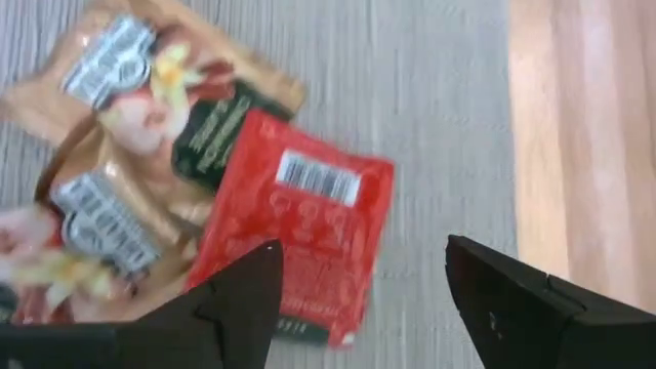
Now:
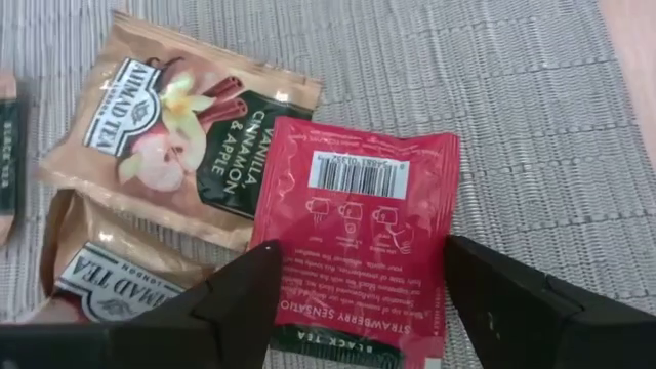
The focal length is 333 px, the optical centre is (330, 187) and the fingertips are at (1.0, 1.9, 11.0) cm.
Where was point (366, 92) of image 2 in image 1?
[338, 106]
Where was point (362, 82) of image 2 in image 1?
[336, 98]
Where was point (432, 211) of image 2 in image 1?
[371, 220]
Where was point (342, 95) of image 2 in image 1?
[322, 105]
